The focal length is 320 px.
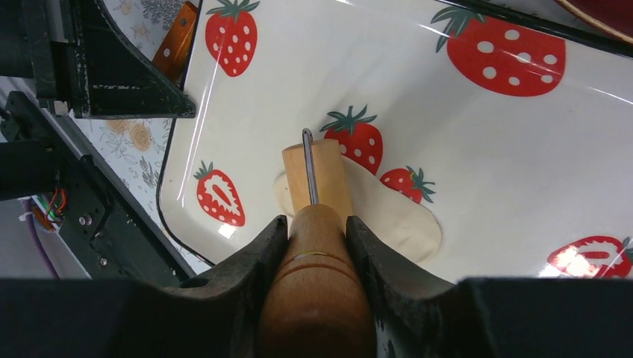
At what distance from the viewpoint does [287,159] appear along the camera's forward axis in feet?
0.73

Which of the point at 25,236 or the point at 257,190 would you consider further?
the point at 25,236

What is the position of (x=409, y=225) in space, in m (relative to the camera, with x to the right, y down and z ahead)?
(0.065, 0.031, 0.234)

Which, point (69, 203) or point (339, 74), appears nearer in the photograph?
point (339, 74)

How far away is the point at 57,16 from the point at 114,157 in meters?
0.18

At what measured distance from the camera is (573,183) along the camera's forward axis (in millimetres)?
191

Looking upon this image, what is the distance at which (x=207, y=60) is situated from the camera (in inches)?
10.66

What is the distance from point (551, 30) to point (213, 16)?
0.23 m

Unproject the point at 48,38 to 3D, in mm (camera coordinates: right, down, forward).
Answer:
(-167, -89, 197)

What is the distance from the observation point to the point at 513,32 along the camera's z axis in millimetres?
182

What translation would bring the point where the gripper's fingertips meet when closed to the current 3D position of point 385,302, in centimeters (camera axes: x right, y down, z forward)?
(1.5, 0.8, -7.8)

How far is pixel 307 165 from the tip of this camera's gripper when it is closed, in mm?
56

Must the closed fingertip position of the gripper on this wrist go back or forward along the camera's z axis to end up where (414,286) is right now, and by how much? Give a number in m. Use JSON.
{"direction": "back", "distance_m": 0.080}

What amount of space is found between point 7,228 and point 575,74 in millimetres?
675

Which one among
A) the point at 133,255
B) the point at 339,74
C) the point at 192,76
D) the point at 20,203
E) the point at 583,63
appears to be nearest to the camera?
the point at 583,63

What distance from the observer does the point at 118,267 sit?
1.232 ft

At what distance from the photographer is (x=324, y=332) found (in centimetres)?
8.0

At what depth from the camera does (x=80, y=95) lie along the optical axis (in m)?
0.22

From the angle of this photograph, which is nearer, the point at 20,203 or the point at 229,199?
the point at 229,199

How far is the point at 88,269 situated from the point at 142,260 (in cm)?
10.2

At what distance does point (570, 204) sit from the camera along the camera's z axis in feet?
0.64

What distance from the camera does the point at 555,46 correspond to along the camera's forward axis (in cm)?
17.6

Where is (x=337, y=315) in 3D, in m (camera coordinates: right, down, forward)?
(0.005, 0.034, 0.082)

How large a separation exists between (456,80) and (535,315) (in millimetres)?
202

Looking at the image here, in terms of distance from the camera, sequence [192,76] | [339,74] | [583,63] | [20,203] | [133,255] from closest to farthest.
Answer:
1. [583,63]
2. [339,74]
3. [192,76]
4. [133,255]
5. [20,203]

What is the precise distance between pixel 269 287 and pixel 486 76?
0.600ft

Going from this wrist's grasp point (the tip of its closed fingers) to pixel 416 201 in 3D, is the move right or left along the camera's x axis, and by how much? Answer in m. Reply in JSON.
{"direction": "right", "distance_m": 0.069}
